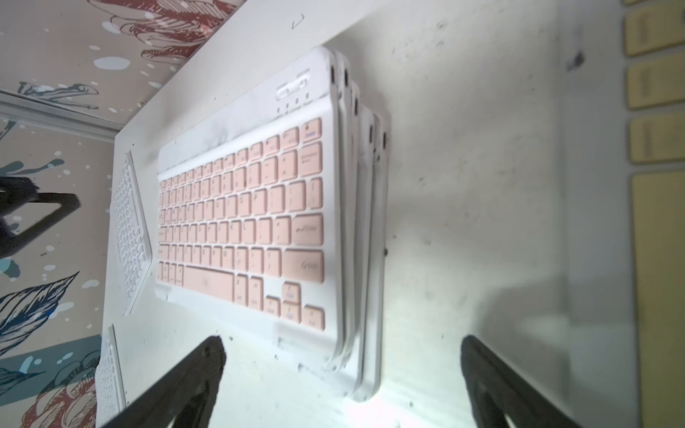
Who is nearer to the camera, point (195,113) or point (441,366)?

Point (441,366).

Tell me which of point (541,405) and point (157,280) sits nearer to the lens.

Point (541,405).

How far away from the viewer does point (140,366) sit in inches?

13.8in.

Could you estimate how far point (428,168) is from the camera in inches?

4.7in.

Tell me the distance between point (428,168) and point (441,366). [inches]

3.4in.

